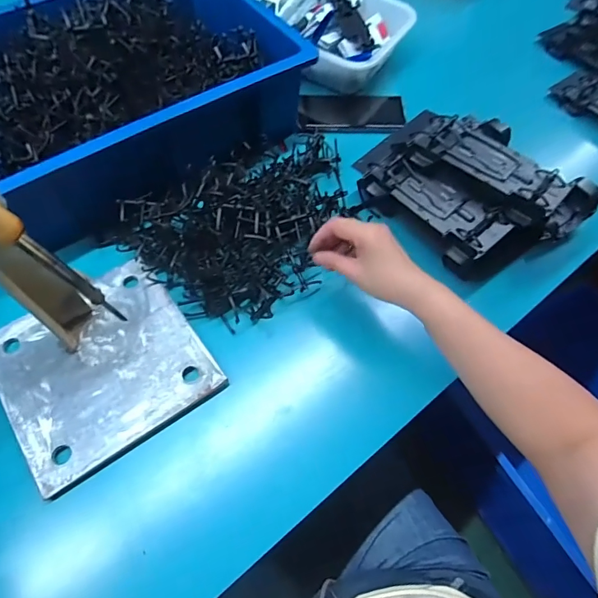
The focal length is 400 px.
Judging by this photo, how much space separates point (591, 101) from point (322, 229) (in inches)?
19.24

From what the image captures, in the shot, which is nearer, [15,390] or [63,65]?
[15,390]

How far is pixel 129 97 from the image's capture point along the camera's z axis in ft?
1.720

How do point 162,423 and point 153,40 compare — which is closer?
point 162,423

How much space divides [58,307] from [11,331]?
61 millimetres

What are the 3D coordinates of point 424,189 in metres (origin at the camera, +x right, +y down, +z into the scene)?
(0.143, -0.121, 0.487)

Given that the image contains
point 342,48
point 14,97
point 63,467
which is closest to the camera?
point 63,467

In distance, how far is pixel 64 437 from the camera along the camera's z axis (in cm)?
36.9

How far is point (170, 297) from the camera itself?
18.00 inches

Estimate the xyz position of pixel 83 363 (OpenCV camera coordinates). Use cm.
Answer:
(-22.5, 7.0, 41.0)

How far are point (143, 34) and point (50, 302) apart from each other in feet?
1.104

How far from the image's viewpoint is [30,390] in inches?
15.51

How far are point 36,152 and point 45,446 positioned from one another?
0.329m

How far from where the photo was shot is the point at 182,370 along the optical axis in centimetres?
40.8

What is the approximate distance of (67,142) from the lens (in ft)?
1.643

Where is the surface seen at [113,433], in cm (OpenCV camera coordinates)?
(-17.9, 13.1, 37.1)

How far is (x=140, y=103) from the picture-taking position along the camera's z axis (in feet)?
1.749

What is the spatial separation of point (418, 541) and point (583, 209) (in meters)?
0.427

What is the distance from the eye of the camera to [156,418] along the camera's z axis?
0.380 meters

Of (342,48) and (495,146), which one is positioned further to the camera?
(342,48)

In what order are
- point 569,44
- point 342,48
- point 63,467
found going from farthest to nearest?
point 569,44
point 342,48
point 63,467

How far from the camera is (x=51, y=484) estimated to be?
0.346 metres

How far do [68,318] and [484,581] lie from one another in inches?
22.44
